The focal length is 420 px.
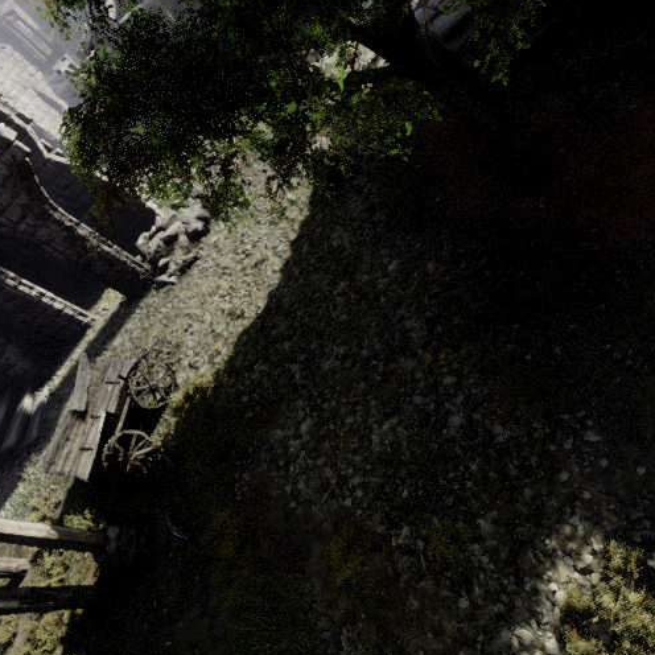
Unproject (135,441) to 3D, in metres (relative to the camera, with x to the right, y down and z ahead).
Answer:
(-4.86, 2.95, 11.13)

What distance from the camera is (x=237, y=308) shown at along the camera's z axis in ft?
38.0

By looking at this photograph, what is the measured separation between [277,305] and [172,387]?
140 inches

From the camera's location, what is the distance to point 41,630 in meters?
9.43

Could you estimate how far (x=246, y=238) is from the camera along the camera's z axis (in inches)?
521

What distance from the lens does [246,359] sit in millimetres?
10433

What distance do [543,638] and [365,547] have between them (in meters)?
2.63

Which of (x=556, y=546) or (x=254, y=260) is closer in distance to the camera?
(x=556, y=546)

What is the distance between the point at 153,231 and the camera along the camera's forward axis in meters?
15.3

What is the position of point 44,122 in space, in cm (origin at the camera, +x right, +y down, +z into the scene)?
(-1529, -1110, 2493)

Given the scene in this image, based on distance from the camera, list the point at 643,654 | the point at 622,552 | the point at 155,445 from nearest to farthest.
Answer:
the point at 643,654 → the point at 622,552 → the point at 155,445

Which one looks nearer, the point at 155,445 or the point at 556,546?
the point at 556,546

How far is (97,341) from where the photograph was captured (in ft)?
48.4

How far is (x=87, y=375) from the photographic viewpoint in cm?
1159

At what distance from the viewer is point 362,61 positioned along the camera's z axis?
1573cm

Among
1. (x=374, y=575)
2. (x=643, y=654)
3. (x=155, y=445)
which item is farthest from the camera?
(x=155, y=445)

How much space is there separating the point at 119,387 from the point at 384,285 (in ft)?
23.9

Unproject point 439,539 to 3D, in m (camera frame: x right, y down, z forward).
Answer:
(1.64, 3.10, 5.93)

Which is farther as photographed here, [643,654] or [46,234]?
[46,234]

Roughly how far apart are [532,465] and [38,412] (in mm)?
14771

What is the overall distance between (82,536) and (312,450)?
188 inches

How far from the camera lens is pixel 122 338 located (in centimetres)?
1402

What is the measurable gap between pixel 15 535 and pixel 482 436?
8.17m
